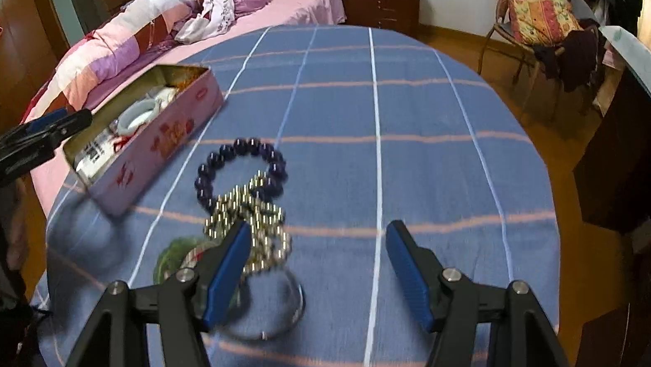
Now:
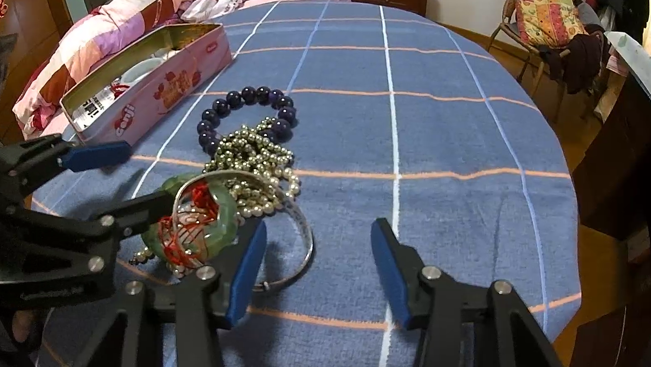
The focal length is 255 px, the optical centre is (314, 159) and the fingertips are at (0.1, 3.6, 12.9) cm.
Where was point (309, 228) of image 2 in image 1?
[299, 287]
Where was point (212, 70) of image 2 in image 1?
[205, 115]
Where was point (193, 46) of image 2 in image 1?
[183, 96]
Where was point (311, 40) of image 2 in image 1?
[299, 77]
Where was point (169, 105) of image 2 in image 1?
[166, 155]
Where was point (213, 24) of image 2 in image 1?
[202, 67]
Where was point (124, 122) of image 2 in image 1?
[125, 178]
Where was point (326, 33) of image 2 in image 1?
[315, 68]
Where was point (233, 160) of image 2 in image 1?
[230, 220]
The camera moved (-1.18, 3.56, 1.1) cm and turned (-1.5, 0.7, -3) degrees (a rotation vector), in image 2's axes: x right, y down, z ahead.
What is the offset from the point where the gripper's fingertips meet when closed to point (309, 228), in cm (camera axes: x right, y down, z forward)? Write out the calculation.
In image 1: (299, 287)
Lens distortion: too large to triangulate
Depth ≈ 13.0 cm
Right of the camera = (x - centre x) × depth / focal length = (309 - 314) × 13.0 / 255 = -0.3 cm
Down from the camera = (y - centre y) × depth / focal length = (228 - 159) × 13.0 / 255 = 3.5 cm
Offset = (right, down, depth) - fingertips = (-0.3, 3.5, 13.0) - (0.1, 3.6, 12.9) = (-0.4, -0.1, 0.1) cm
If I closed now, would that point be between the fingertips? yes
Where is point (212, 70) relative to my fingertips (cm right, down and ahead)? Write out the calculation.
In image 1: (205, 115)
Lens distortion: too large to triangulate
Depth ≈ 26.0 cm
Right of the camera ≈ -11.5 cm
Down from the camera ≈ -10.1 cm
Offset = (right, down, depth) - fingertips = (-11.5, -10.1, 26.0) - (0.1, 3.6, 12.9) = (-11.6, -13.7, 13.1) cm
If I closed now, would that point be between the fingertips? no
